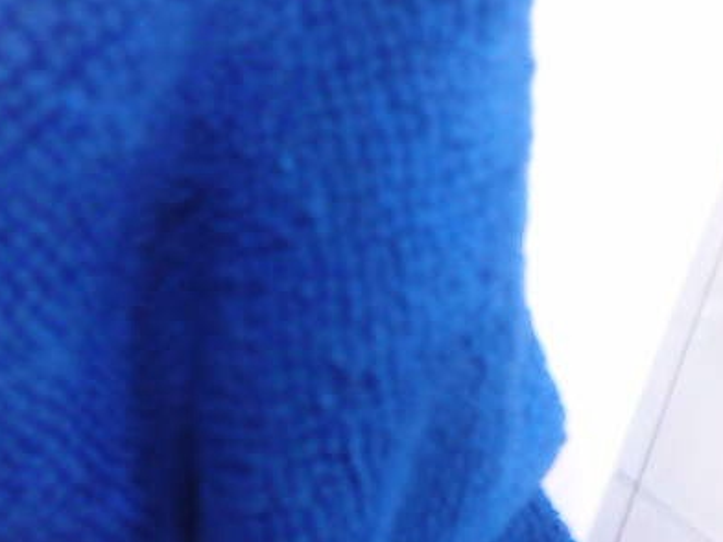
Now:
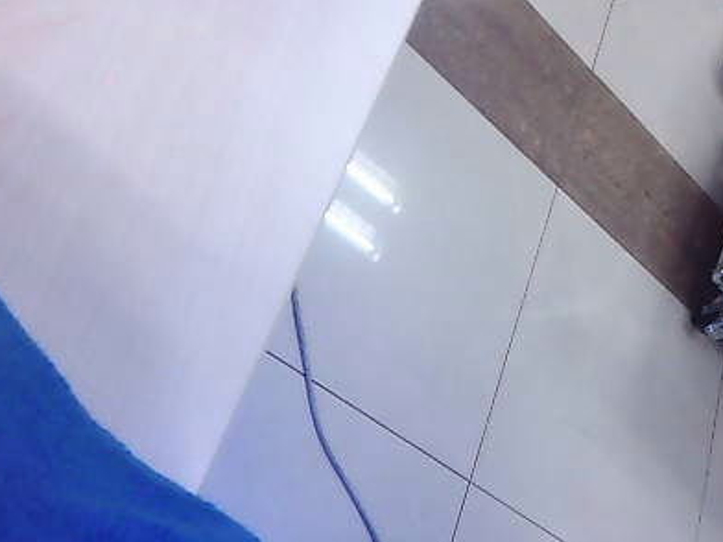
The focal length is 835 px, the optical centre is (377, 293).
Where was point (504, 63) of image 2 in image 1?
hidden
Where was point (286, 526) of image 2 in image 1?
hidden
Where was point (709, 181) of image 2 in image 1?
out of view
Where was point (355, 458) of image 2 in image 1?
hidden
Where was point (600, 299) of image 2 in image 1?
out of view
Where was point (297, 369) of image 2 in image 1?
hidden
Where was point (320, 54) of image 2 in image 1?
out of view
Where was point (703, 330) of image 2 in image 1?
out of view
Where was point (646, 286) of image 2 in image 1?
out of view
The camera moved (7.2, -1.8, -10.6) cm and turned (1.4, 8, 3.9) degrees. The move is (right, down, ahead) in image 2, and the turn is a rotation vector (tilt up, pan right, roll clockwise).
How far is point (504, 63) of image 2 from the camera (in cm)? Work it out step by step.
Match in image 1: hidden, so can't triangulate
Estimated depth ≈ 163.0 cm
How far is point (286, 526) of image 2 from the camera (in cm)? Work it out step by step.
Match in image 1: hidden, so can't triangulate
Estimated depth ≈ 115.5 cm
